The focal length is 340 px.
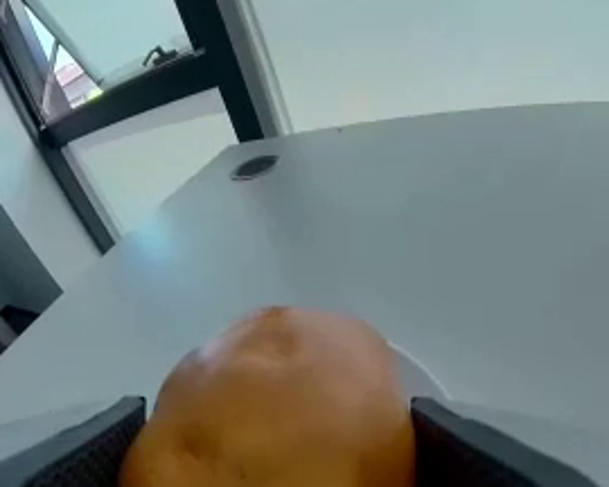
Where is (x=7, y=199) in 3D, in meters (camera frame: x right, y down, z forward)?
(-1.036, -0.148, 0.934)

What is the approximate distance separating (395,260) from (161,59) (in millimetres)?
1057

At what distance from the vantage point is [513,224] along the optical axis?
234 mm

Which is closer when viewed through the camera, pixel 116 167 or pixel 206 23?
pixel 206 23

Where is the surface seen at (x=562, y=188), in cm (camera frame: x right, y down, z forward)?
(21.9, -4.4, 25.3)

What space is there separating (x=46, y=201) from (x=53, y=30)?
0.66m

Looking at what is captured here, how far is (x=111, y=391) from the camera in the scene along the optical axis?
189 mm

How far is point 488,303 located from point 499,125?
11.43 inches

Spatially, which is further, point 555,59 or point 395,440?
point 555,59

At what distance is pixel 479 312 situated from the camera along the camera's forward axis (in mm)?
182

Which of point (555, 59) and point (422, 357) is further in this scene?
point (555, 59)

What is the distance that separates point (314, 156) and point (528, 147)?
0.810ft

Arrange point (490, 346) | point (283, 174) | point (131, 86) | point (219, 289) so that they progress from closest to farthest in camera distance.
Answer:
1. point (490, 346)
2. point (219, 289)
3. point (283, 174)
4. point (131, 86)

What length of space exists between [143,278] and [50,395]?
126 millimetres

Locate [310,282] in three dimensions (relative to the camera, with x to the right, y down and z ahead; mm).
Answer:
(4, 27, 235)

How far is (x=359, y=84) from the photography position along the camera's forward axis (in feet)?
2.42

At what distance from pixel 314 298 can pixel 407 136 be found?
0.28 metres

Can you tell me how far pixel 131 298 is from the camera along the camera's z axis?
0.27m

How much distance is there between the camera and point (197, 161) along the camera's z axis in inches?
38.45

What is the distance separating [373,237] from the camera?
261 mm

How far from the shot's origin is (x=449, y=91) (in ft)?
2.27

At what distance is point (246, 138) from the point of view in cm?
80.1

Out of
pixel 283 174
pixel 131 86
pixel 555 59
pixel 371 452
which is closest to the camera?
pixel 371 452
